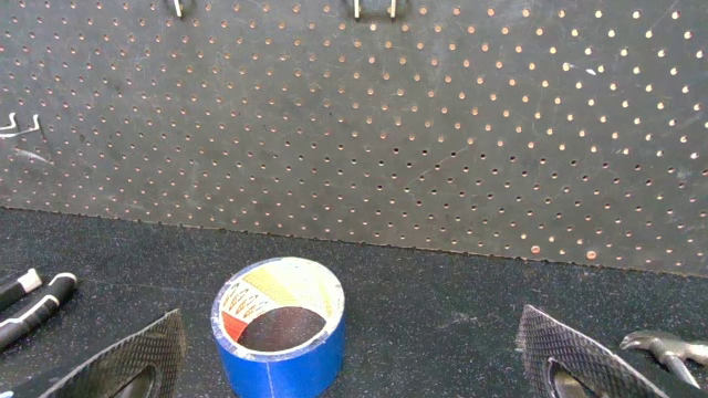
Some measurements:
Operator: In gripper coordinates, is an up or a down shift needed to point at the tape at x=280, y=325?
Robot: The gripper should go down.
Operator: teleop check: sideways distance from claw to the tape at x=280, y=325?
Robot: That's 5.9 cm to the left.
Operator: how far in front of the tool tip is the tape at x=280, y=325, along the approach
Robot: About 13.1 cm.
